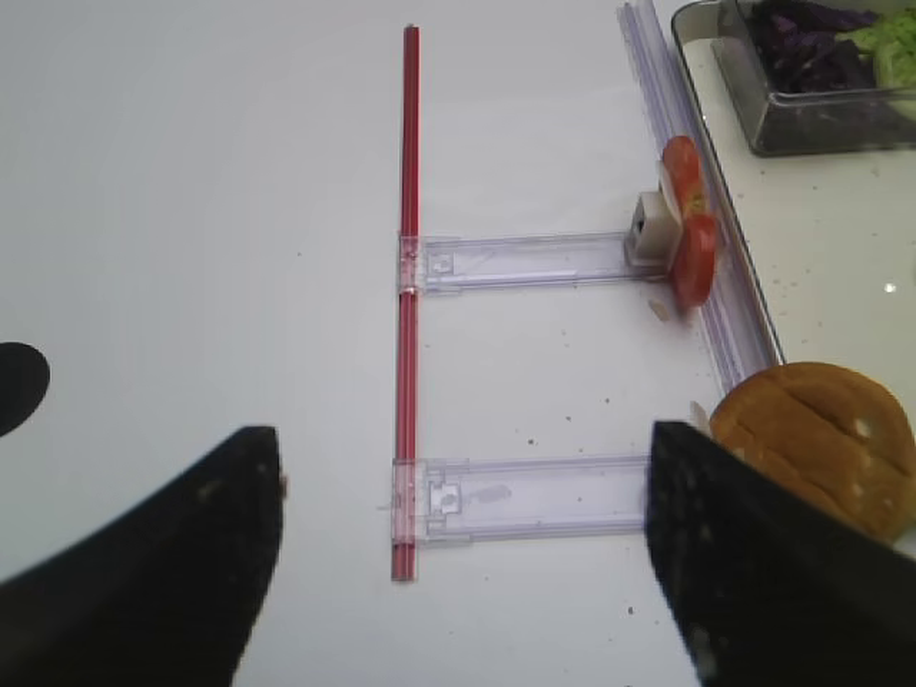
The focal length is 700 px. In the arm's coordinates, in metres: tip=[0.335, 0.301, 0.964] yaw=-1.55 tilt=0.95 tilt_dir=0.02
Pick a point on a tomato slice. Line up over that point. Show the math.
Tomato slice: at (692, 272)
Going straight down, the gripper lands at: (464, 650)
Error right in the image ≈ 0.115 m
Error up in the image ≈ 0.162 m
Image right, in the arm's axes = (cos(yaw), sin(yaw)) = (cos(-1.55), sin(-1.55)) = (0.021, -1.000)
Image up, in the arm's axes = (-sin(yaw), cos(yaw)) = (1.000, 0.021)
Move = error right · image right + error up · image up = 0.115 · (0.021, -1.000) + 0.162 · (1.000, 0.021) = (0.164, -0.112) m
New position = tip + move = (0.335, 0.301) + (0.164, -0.112) = (0.499, 0.189) m
Distance to move = √(0.164² + (-0.112)²) = 0.199 m
Lined up already (within 0.02 m)? 0.199 ≥ 0.02, so no
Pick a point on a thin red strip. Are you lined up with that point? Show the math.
Thin red strip: at (405, 551)
Going straight down, the gripper lands at: (464, 650)
Error right in the image ≈ -0.026 m
Error up in the image ≈ 0.041 m
Image right, in the arm's axes = (cos(yaw), sin(yaw)) = (cos(-1.55), sin(-1.55)) = (0.021, -1.000)
Image up, in the arm's axes = (-sin(yaw), cos(yaw)) = (1.000, 0.021)
Move = error right · image right + error up · image up = -0.026 · (0.021, -1.000) + 0.041 · (1.000, 0.021) = (0.040, 0.027) m
New position = tip + move = (0.335, 0.301) + (0.040, 0.027) = (0.375, 0.328) m
Distance to move = √(0.040² + 0.027²) = 0.048 m
Lined up (within 0.02 m)? 0.048 ≥ 0.02, so no
